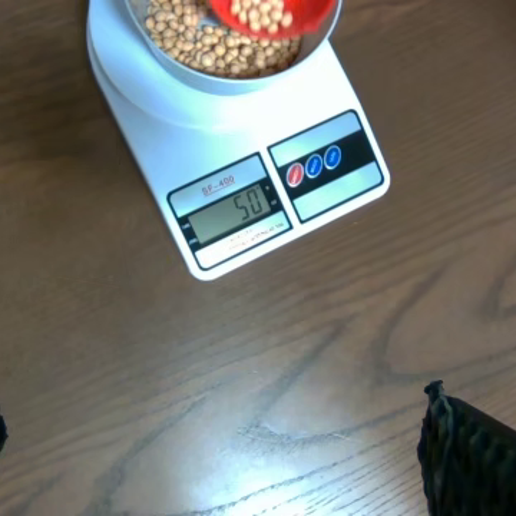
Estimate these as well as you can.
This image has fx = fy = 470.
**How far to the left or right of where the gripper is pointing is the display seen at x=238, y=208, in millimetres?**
14 mm to the right

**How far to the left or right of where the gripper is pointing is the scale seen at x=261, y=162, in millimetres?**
29 mm to the right

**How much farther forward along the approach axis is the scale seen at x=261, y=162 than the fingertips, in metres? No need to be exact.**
0.23 m

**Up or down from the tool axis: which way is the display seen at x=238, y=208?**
down

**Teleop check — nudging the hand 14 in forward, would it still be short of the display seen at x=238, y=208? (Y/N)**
N

